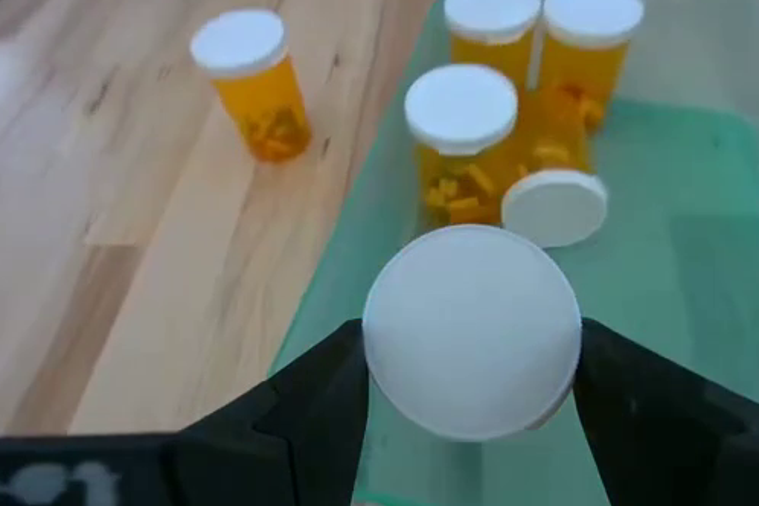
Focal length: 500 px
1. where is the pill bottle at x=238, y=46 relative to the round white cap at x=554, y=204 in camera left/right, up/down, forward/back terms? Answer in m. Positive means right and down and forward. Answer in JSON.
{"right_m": -0.143, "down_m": -0.077, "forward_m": 0.021}
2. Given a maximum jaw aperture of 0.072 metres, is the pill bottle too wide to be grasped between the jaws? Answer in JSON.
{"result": false}
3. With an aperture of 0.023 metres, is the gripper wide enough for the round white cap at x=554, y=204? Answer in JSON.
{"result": false}
